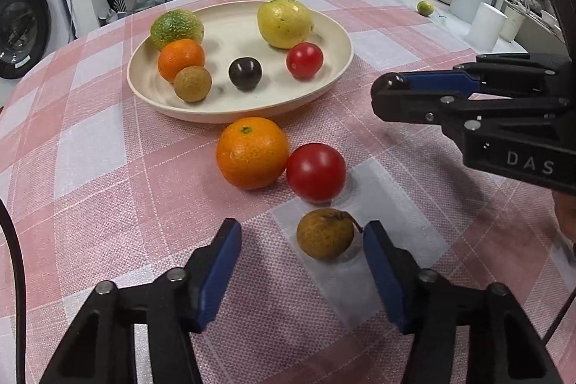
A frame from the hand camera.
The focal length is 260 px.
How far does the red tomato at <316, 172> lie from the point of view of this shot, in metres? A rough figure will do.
~0.12 m

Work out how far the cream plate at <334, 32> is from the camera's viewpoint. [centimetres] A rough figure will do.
~23 cm

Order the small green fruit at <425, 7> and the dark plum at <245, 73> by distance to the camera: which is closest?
the dark plum

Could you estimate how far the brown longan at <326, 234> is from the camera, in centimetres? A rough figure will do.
~11 cm

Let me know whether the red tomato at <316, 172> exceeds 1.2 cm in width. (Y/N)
Y

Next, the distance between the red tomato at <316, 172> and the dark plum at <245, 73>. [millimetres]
~95 mm

